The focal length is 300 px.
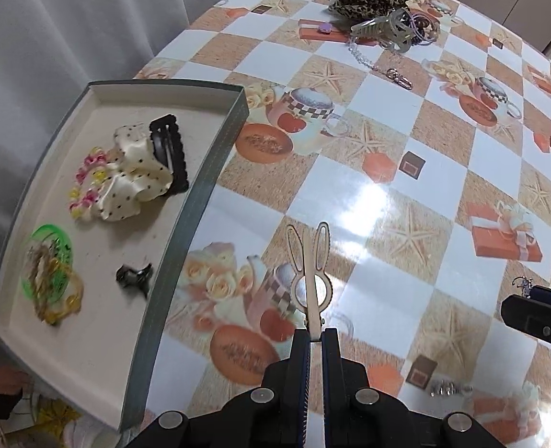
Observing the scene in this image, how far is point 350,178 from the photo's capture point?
0.24m

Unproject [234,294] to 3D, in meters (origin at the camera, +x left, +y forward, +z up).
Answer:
(0.031, 0.215, -0.051)

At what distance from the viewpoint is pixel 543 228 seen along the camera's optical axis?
0.713ft

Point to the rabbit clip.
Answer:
[308,264]

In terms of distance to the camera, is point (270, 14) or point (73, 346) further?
point (270, 14)

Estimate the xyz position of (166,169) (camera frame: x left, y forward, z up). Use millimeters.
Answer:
(89, 229, 46)

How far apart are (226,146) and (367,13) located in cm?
24.7

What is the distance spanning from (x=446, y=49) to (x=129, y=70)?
1.959 ft

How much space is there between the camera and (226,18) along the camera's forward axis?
342 millimetres

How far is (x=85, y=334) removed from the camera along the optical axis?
0.681 ft

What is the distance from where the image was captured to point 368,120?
0.867ft

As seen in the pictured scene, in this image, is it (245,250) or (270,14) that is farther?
(270,14)

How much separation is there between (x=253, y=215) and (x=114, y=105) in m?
0.23

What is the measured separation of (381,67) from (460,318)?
10.89 inches

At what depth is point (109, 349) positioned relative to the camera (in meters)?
0.20

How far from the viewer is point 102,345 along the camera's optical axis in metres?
0.20

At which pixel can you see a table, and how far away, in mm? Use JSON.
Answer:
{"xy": [438, 164], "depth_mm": 245}

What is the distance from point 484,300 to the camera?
200 mm

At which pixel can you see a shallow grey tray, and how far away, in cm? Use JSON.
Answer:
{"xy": [199, 202], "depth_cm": 22.7}

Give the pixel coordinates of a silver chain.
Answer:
(373, 63)

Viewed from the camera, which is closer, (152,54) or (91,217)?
(91,217)
